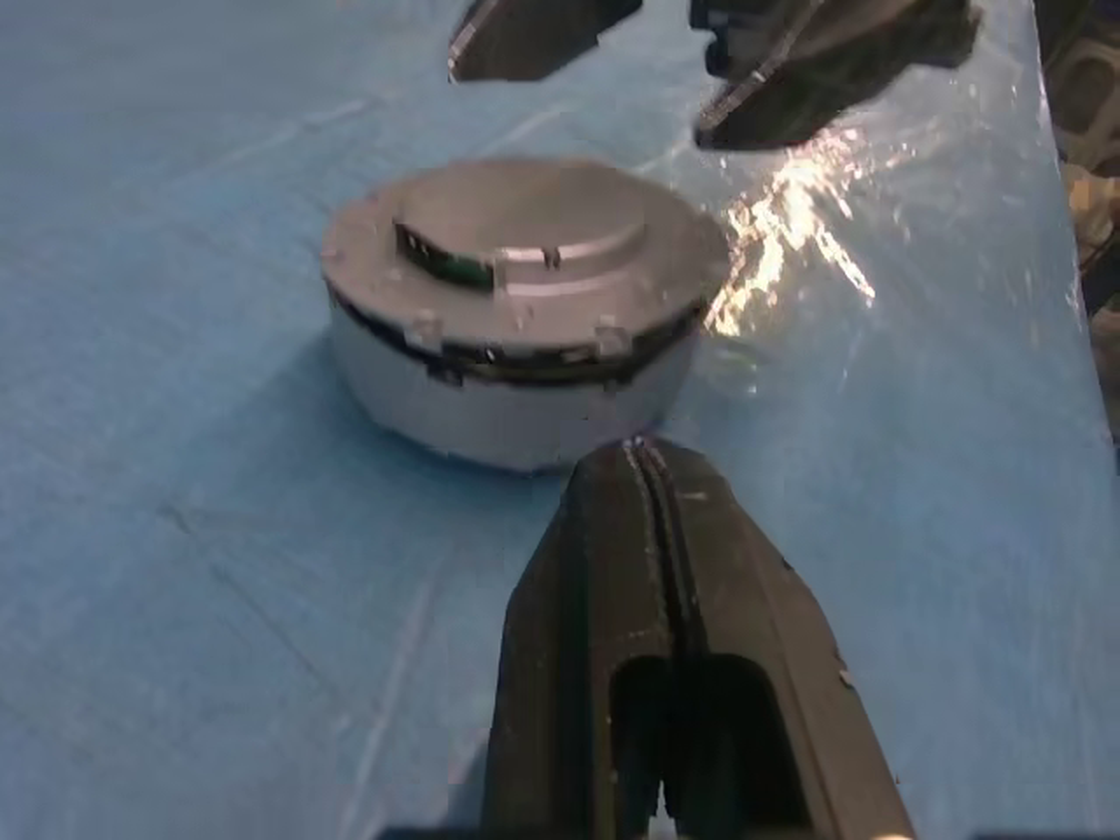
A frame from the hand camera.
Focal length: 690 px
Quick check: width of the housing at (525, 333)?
0.080 m

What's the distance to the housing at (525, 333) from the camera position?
0.134 m

